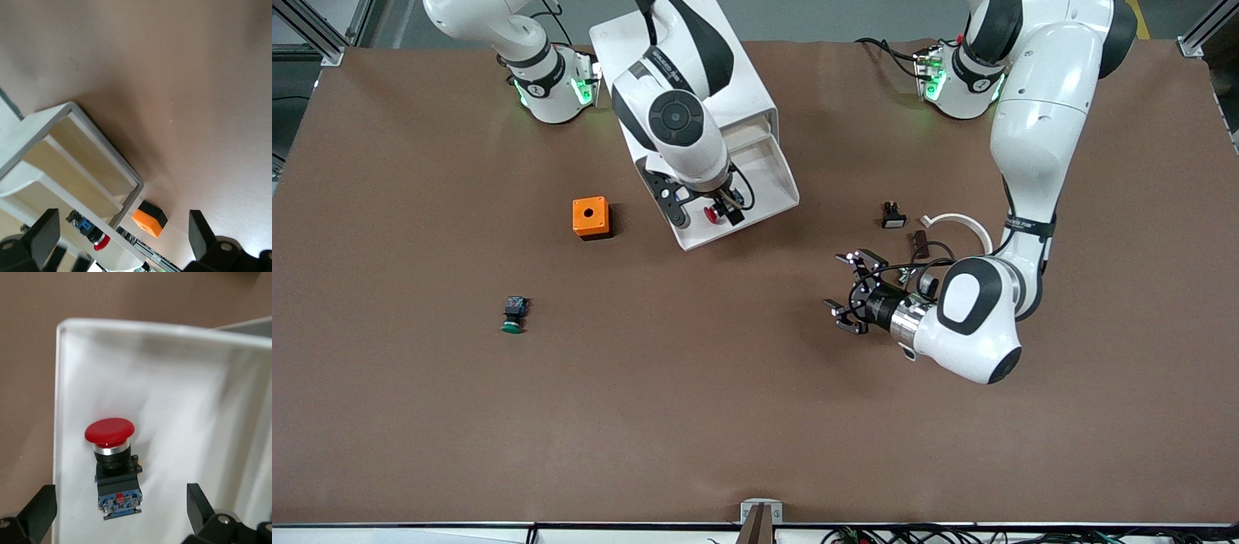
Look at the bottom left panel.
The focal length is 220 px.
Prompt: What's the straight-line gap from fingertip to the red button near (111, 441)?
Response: About 3.5 centimeters

